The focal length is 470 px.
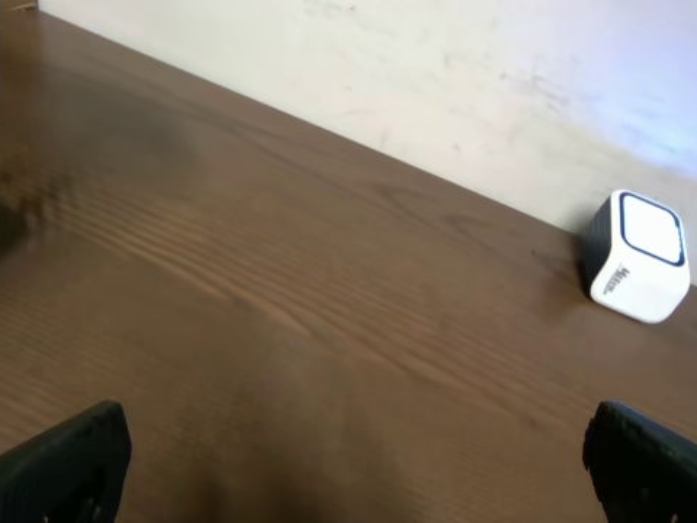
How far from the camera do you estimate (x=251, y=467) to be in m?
0.243

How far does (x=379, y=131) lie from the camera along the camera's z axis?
59.8 cm

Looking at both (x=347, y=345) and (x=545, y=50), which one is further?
(x=545, y=50)

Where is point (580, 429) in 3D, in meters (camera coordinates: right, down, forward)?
(0.169, 0.122, 0.338)

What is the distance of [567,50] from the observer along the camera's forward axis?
19.65 inches

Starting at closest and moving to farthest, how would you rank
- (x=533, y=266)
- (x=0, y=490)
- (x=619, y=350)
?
(x=0, y=490) < (x=619, y=350) < (x=533, y=266)

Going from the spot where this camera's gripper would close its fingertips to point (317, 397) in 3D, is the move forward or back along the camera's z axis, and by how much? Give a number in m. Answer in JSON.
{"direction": "forward", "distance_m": 0.193}

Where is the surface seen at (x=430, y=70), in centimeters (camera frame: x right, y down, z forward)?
(9.5, -22.2, 54.6)

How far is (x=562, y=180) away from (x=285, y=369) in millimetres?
441

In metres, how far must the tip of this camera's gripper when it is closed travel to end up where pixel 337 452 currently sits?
0.184

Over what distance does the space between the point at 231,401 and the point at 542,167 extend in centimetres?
46.9

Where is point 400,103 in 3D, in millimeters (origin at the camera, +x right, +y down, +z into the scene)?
(63, -192, 574)

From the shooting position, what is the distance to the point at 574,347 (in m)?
0.412

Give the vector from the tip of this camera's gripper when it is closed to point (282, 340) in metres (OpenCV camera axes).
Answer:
(-0.044, 0.019, 0.219)

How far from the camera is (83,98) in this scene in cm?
47.5

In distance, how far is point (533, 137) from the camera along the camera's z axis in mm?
554

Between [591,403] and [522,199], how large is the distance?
303 mm

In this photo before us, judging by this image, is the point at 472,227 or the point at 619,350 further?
the point at 472,227

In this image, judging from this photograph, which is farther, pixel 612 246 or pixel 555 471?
pixel 612 246

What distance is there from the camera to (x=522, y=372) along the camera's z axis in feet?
1.199

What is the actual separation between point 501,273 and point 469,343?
4.91 inches

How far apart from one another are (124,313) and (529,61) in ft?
1.564

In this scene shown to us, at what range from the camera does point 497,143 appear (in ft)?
1.863

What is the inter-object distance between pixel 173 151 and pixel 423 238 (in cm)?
25.5

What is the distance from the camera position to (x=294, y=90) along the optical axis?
59.8 centimetres

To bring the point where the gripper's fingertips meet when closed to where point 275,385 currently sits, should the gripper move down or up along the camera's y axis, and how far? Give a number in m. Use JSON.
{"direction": "down", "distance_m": 0.041}

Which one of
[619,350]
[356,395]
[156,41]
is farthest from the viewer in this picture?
[156,41]
